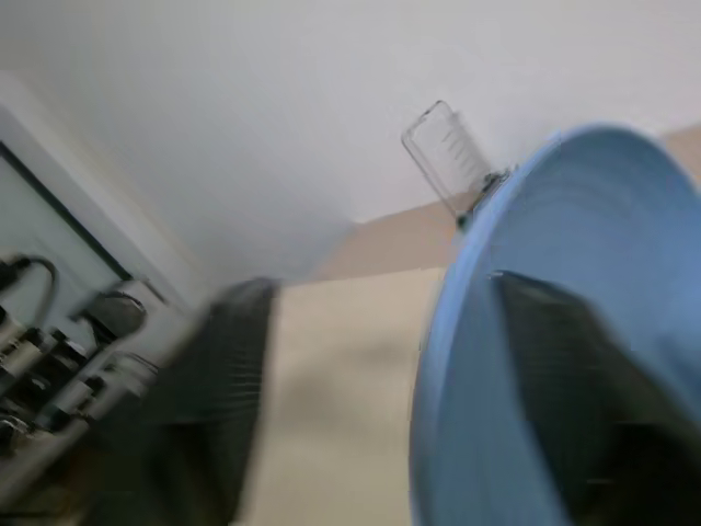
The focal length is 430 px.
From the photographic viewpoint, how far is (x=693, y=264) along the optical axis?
0.17m

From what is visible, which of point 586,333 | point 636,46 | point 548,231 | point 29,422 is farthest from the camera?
point 636,46

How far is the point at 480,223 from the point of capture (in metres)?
0.10

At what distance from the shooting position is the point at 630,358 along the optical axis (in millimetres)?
70

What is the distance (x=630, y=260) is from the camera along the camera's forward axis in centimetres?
16.3

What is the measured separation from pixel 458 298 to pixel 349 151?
810 millimetres

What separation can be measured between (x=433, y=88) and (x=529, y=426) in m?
0.69

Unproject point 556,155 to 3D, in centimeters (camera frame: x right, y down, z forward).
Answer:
(6.5, -3.2, 13.0)

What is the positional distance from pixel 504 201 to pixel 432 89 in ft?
2.13

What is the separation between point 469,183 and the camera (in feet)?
2.44

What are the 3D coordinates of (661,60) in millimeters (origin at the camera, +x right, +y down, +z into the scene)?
(385, -242, 517)

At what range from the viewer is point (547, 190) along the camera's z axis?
14.0 cm

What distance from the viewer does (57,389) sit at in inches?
10.12

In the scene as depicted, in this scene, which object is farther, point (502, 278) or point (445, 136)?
point (445, 136)

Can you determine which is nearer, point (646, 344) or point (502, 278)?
point (502, 278)

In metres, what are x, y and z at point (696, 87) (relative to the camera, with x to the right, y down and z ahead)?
(0.425, -0.209, 0.515)

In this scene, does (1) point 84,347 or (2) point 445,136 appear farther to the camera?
(2) point 445,136

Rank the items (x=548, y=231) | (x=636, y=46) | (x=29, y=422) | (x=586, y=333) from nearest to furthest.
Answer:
(x=586, y=333) → (x=548, y=231) → (x=29, y=422) → (x=636, y=46)

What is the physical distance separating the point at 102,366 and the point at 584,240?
0.941ft

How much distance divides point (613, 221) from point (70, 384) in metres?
0.30

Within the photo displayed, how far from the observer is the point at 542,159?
12.0 cm

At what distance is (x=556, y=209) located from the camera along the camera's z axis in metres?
0.14
